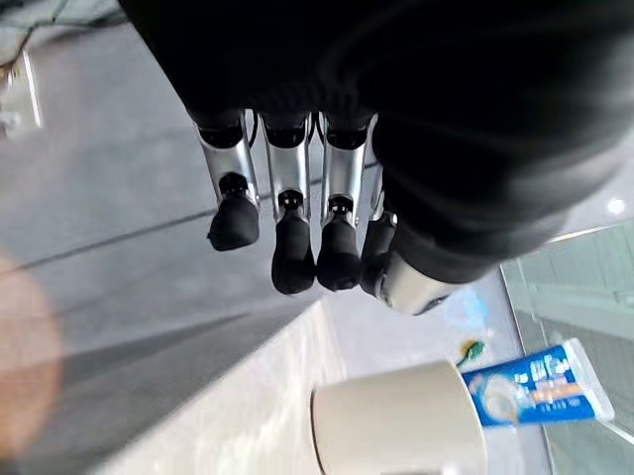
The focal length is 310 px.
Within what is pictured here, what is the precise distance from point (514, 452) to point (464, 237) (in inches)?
25.45

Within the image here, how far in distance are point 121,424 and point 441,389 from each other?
0.746ft

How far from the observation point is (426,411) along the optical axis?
0.828 feet

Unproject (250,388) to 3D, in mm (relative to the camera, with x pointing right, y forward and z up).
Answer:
(-38, 165, -70)

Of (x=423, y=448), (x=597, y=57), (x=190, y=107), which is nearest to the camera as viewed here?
(x=597, y=57)

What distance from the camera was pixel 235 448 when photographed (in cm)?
13.1

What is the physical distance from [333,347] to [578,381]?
12.95 inches

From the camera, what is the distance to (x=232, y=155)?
12.5 centimetres

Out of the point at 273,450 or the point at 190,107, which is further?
the point at 273,450

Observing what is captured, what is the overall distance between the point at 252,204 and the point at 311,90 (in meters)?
0.076

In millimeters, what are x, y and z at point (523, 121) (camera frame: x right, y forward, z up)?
(28, 43, 18)

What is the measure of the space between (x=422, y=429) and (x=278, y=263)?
206 mm

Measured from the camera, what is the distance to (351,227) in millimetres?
138

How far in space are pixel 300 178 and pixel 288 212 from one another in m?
0.017

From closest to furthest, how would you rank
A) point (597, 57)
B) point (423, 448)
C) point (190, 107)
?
point (597, 57), point (190, 107), point (423, 448)

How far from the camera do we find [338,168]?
130mm

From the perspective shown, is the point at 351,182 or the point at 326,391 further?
the point at 326,391

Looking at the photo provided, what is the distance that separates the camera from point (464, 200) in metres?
0.057

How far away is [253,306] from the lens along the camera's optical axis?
57.1 centimetres

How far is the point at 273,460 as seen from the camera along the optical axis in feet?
0.535

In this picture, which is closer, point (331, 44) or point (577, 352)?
point (331, 44)

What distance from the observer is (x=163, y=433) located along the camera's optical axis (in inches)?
3.89

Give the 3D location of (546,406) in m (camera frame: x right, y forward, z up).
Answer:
(0.182, 0.251, -0.122)
